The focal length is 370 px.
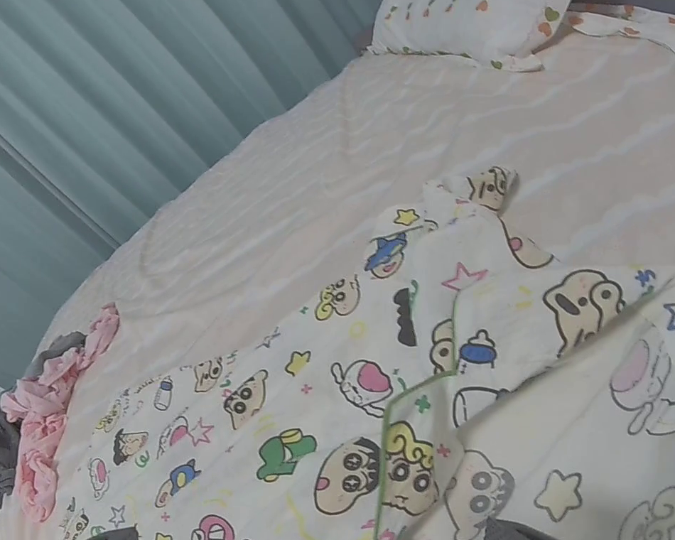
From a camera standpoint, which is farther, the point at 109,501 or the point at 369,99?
the point at 369,99

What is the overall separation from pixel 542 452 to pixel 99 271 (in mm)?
1495

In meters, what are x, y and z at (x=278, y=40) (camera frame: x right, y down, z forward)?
(-0.197, -0.858, 1.279)

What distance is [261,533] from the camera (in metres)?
0.188

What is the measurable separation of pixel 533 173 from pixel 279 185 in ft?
1.424

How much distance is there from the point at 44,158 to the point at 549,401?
1.832 m

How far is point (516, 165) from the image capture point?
1.072 ft

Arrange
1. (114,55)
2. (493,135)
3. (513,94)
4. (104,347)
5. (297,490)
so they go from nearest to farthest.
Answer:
(297,490), (493,135), (513,94), (104,347), (114,55)

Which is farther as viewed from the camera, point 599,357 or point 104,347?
point 104,347

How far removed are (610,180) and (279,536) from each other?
350 millimetres

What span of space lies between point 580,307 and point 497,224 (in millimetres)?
73

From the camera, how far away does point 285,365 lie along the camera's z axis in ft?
0.947

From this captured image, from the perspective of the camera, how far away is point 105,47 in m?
1.141

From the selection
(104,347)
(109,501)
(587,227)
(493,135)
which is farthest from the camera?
(104,347)

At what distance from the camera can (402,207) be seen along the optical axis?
348 millimetres

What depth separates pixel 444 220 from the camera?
24.9 centimetres

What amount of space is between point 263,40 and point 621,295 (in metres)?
1.460

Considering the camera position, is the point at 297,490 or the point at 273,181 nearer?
the point at 297,490

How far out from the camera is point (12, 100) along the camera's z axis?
3.688 ft

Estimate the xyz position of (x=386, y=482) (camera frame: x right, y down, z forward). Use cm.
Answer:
(2.5, 9.8, 15.3)

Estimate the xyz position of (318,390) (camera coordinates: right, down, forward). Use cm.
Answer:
(-1.3, 8.7, 25.7)

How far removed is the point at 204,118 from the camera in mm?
1370

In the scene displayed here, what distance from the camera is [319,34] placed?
133.7cm
